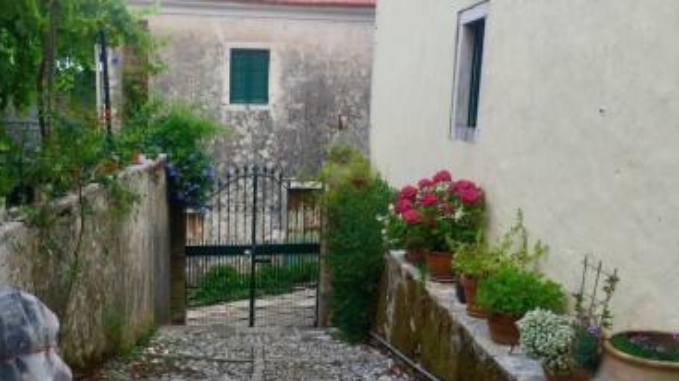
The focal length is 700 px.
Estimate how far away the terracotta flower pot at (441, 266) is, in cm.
669.1
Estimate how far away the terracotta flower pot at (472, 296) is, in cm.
552.0
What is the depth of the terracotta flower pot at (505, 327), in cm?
474.6
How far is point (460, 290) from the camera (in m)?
5.895
